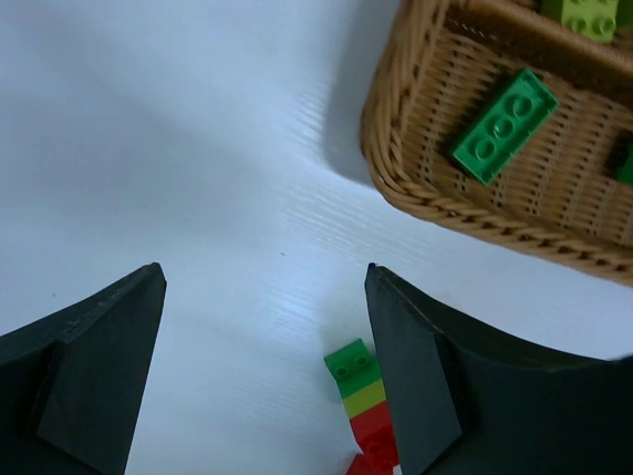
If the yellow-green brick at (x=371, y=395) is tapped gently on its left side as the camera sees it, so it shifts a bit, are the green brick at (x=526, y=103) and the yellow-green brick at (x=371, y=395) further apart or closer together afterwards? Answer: closer together
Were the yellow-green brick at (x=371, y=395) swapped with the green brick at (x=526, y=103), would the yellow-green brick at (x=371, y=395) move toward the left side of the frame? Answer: no
